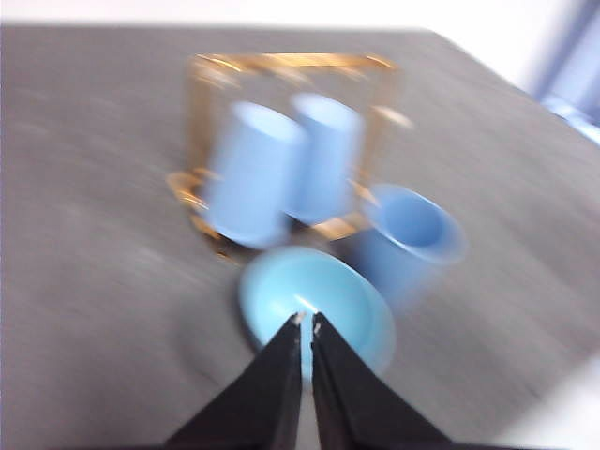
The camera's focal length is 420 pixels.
Prompt: Can the camera see the bowl right now? Reply YES or NO.
Response: YES

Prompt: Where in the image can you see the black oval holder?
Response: Not found

